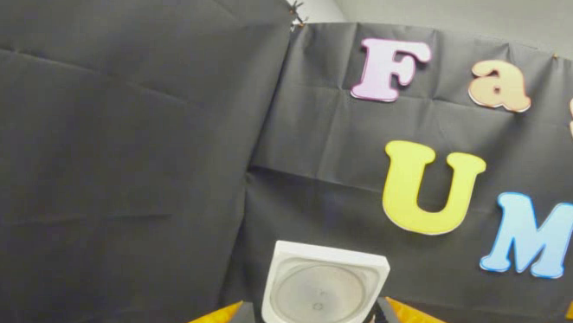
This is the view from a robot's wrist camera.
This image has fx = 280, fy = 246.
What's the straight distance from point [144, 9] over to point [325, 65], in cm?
82.9 cm
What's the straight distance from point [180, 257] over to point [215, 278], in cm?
22.8 cm
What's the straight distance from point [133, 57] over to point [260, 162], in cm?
71.1 cm
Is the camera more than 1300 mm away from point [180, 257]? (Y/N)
N
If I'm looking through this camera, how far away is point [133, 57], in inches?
25.6 in
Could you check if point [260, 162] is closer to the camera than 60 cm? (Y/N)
N
